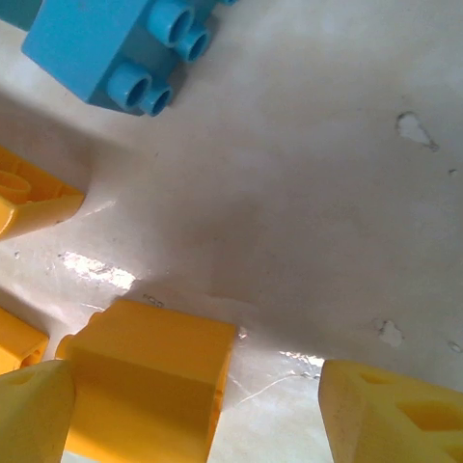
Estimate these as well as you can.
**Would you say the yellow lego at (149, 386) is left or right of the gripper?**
Left.

